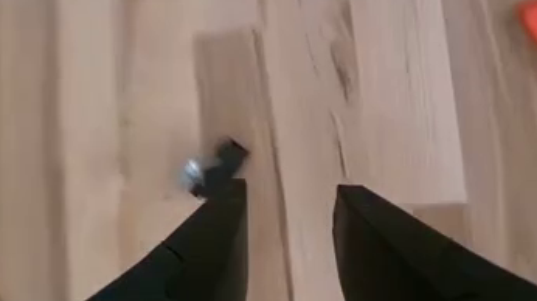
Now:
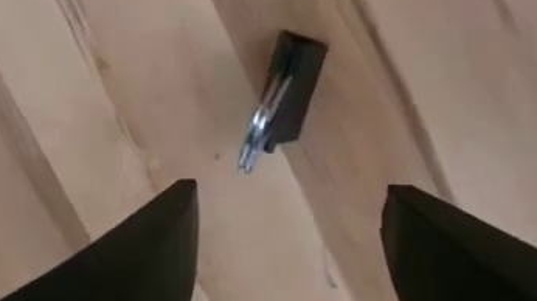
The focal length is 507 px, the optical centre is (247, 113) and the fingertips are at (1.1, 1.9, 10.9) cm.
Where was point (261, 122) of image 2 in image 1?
[192, 165]
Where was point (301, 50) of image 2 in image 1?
[234, 149]
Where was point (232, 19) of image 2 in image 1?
[205, 124]
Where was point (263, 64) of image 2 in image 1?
[212, 152]
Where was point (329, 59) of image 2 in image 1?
[248, 161]
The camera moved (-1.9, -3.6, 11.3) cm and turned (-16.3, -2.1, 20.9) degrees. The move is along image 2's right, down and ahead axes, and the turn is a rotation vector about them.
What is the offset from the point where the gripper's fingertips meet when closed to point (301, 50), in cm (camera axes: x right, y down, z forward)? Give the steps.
In image 1: (234, 149)
Lens distortion: small
Without the rotation = (234, 149) rotated by (16.3, 2.1, -20.9) degrees = (240, 5)
Disparity in x = 240 - 301 = -61 px
Pixels from centre = 240 - 247 = -7 px
Depth = (focal length × move right - pixels from centre × move ahead) / disparity = (507 × (-1.9) - (-7) × 11.3) / (-61) = (-963.3 - (-79.1)) / (-61) = -884.2 / (-61) = 14.5 cm
Right of the camera = (x - centre x) × depth / focal length = (301 - 247) × 14.5 / 507 = 1.5 cm
Down from the camera = (y - centre y) × depth / focal length = (50 - 113) × 14.5 / 507 = -1.8 cm
Offset = (right, down, depth) - fingertips = (1.5, -1.8, 14.5) - (1.1, 1.9, 10.9) = (0.4, -3.7, 3.6) cm
Between the fingers? no
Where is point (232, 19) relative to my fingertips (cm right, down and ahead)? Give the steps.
In image 1: (205, 124)
Lens distortion: small
Without the rotation = (205, 124) rotated by (16.3, 2.1, -20.9) degrees = (203, -8)
Disparity in x = 203 - 232 = -29 px
Pixels from centre = 203 - 247 = -44 px
Depth = (focal length × move right - pixels from centre × move ahead) / disparity = (507 × (-1.9) - (-44) × 11.3) / (-29) = (-963.3 - (-497.2)) / (-29) = -466.1 / (-29) = 16.1 cm
Right of the camera = (x - centre x) × depth / focal length = (232 - 247) × 16.1 / 507 = -0.5 cm
Down from the camera = (y - centre y) × depth / focal length = (19 - 113) × 16.1 / 507 = -3.0 cm
Offset = (right, down, depth) - fingertips = (-0.5, -3.0, 16.1) - (1.1, 1.9, 10.9) = (-1.6, -4.9, 5.2) cm
Between the fingers? no
